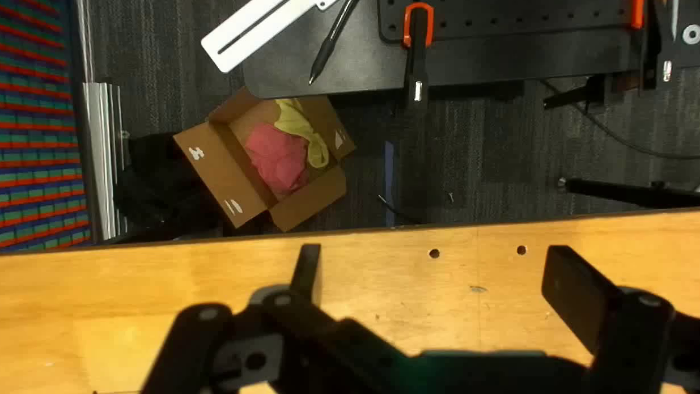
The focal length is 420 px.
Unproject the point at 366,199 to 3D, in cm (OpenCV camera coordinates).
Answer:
(5.4, 0.8, 136.1)

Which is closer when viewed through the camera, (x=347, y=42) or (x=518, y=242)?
(x=518, y=242)

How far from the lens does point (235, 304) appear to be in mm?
407

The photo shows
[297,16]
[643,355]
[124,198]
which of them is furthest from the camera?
[124,198]

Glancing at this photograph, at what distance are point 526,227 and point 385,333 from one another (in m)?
0.169

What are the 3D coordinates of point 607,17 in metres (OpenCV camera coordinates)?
(0.262, -0.183, 0.422)

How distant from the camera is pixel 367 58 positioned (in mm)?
446

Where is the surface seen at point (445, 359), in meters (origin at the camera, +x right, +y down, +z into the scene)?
(0.022, 0.037, 0.093)

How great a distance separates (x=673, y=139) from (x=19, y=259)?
1.654 metres

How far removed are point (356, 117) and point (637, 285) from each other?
1.026m

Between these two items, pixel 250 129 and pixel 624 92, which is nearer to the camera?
pixel 624 92

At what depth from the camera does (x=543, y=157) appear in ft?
4.377

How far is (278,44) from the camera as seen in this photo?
0.446 meters

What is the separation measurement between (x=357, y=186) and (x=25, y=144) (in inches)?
34.68

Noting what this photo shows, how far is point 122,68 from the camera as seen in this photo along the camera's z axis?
133.9 centimetres

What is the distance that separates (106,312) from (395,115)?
3.460 feet

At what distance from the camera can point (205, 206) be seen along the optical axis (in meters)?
1.221

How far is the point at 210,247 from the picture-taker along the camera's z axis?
402mm

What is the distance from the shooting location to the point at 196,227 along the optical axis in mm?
1186

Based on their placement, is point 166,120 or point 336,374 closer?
point 336,374

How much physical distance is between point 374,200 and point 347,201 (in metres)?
0.089

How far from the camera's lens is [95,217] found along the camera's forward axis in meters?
1.241

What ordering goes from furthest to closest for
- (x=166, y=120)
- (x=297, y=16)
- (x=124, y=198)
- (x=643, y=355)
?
(x=166, y=120), (x=124, y=198), (x=297, y=16), (x=643, y=355)
